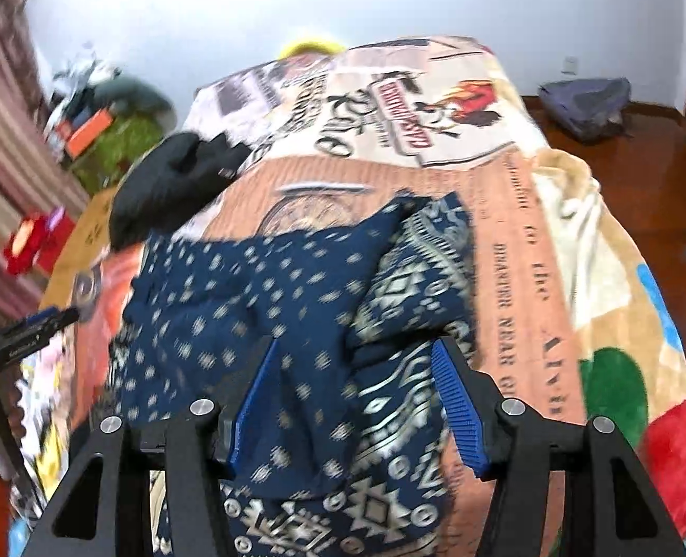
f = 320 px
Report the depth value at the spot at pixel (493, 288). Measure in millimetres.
Seen from the camera, the spot at pixel (493, 288) lies at a depth of 209 millimetres.
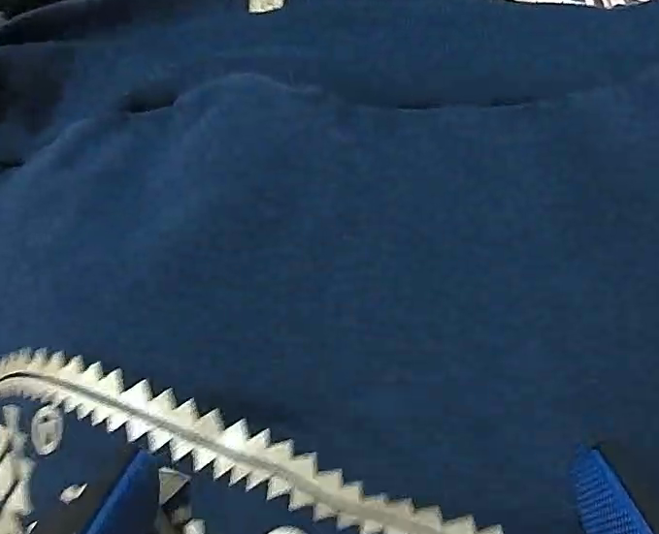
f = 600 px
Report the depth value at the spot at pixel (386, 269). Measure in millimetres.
Seen from the camera, the spot at pixel (386, 269) lies at a depth of 136 millimetres.
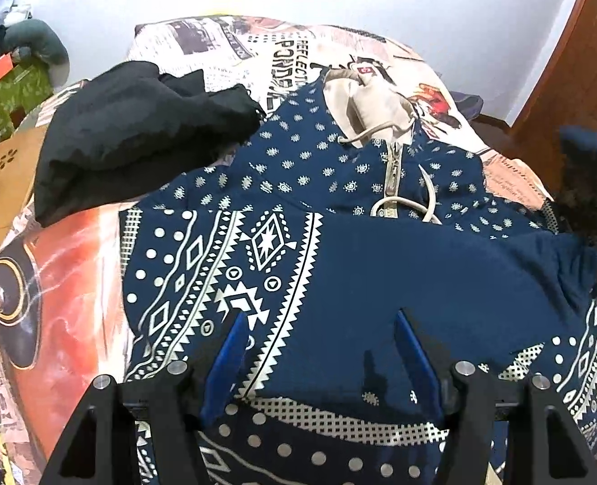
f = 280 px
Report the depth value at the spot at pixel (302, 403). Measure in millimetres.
Seen from the camera, the spot at pixel (302, 403) lies at a depth of 144 millimetres.
